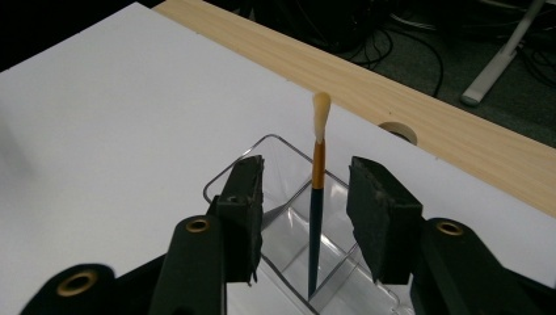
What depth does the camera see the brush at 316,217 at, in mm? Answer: 175 mm
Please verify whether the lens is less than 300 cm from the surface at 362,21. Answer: yep
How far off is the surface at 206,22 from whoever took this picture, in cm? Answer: 52.9 cm
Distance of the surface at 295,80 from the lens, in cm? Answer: 40.4 cm
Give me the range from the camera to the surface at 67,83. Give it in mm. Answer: 436 mm
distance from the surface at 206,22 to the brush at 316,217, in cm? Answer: 48.1 cm
